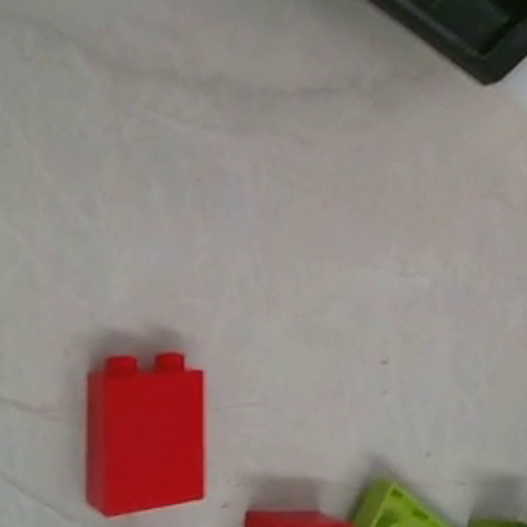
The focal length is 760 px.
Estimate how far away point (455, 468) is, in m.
0.304
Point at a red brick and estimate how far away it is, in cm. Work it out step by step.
Location: (148, 434)
Endpoints: (87, 435), (204, 435)
Apparent size = 204 - 87 = 117 px
Physical size: about 3.4 cm
Distance = focal length * physical size / apparent size = 760 * 3.4 / 117 = 22.1 cm
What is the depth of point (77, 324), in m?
0.222
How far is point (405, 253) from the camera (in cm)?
29.9
